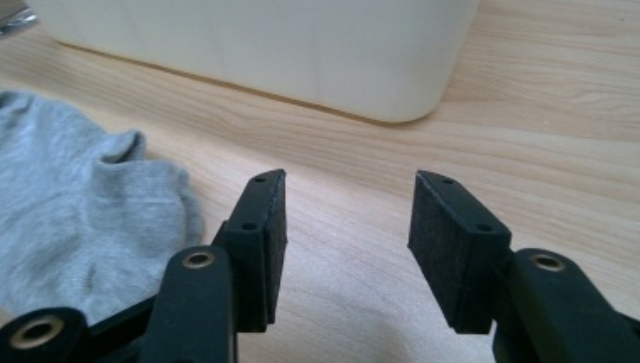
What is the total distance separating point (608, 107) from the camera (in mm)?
188

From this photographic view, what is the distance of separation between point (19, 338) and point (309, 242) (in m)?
0.10

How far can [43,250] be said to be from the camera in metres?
0.14

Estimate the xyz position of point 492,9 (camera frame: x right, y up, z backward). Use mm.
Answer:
(122, 122, -261)

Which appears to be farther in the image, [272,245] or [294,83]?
[294,83]

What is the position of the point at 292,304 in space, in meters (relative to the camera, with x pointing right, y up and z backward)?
(-0.010, -0.044, -0.129)

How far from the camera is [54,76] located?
9.19 inches

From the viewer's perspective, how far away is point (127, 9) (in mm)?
198

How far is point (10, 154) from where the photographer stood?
0.17 metres

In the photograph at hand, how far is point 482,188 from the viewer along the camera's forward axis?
158 mm

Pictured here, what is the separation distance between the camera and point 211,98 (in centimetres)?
20.9

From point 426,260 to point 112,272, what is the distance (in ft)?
0.35

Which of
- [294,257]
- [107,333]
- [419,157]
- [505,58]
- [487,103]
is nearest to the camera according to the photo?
[107,333]

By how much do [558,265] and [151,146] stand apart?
0.18 m

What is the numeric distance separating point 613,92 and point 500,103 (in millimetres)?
62

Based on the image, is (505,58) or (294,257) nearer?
(294,257)

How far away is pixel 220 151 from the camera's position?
18.1 centimetres

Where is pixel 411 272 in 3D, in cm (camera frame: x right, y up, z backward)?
(3.3, -3.4, -13.4)

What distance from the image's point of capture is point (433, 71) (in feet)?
0.52

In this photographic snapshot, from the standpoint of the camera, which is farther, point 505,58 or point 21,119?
point 505,58

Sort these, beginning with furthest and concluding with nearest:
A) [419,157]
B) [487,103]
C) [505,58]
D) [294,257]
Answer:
1. [505,58]
2. [487,103]
3. [419,157]
4. [294,257]

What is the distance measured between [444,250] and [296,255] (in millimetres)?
73

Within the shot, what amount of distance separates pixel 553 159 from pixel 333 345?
12.9 centimetres
